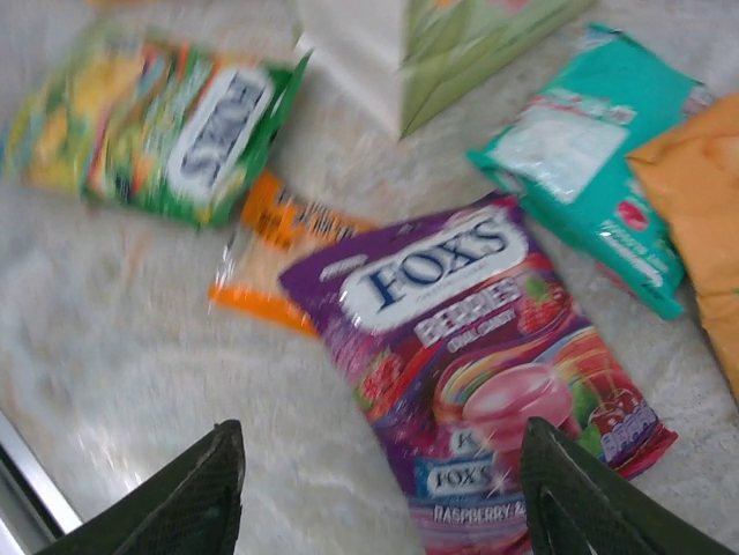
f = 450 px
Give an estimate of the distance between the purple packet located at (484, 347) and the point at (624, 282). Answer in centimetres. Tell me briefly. Somewhere around 9.3 centimetres.
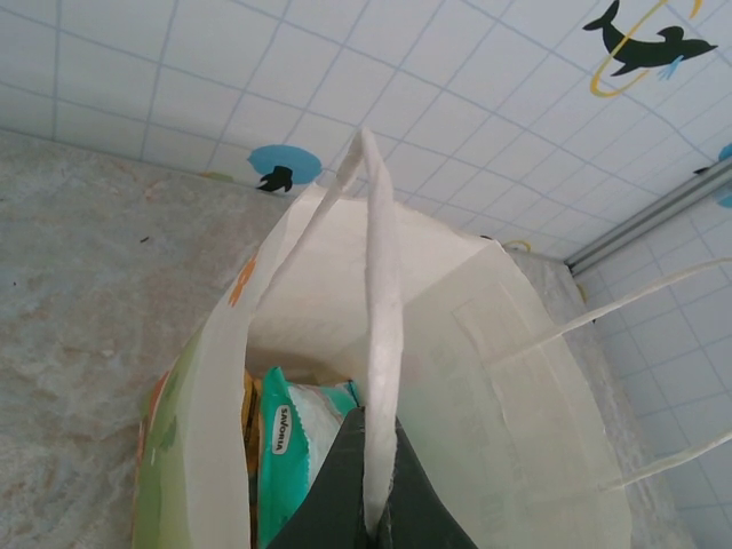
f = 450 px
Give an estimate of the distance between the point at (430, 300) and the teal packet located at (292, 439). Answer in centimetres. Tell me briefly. Somewhere around 10.9 centimetres.
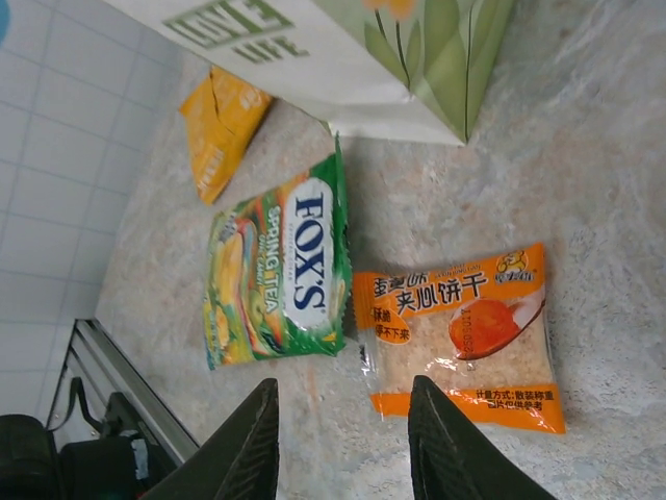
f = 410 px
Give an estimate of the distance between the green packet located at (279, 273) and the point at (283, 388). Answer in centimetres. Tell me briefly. Somewhere around 8.2 centimetres.
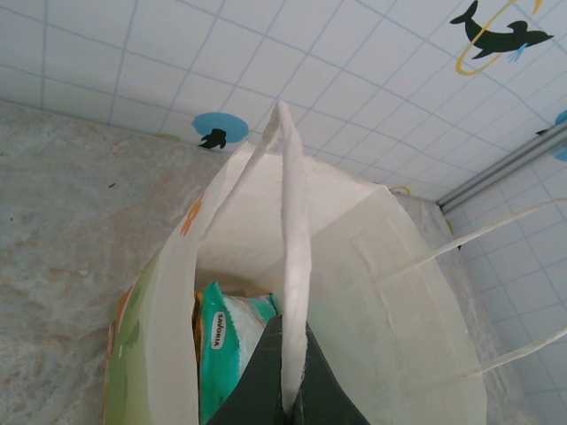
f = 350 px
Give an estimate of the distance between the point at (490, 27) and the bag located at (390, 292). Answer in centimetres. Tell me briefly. Somewhere around 43.8 centimetres.
